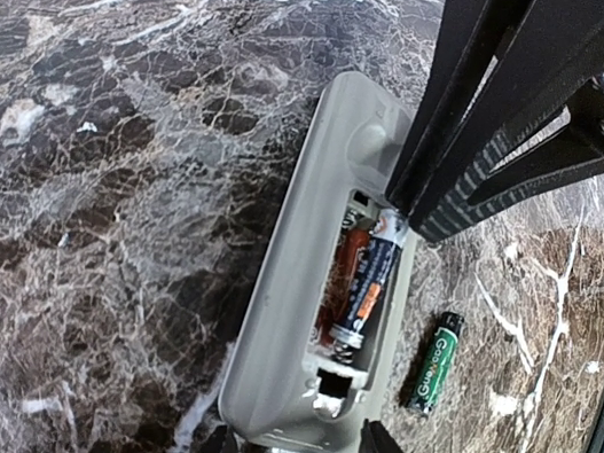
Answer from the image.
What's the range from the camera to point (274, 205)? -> I'd say 12.9 cm.
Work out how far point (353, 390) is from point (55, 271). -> 8.8 cm or so.
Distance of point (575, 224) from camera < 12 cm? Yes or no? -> No
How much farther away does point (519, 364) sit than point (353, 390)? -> Just about 7.5 cm.
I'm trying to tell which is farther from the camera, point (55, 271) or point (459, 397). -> I think point (459, 397).
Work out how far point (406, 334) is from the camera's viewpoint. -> Somewhere near 14.3 cm.
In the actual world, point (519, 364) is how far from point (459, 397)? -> Around 5.4 cm.
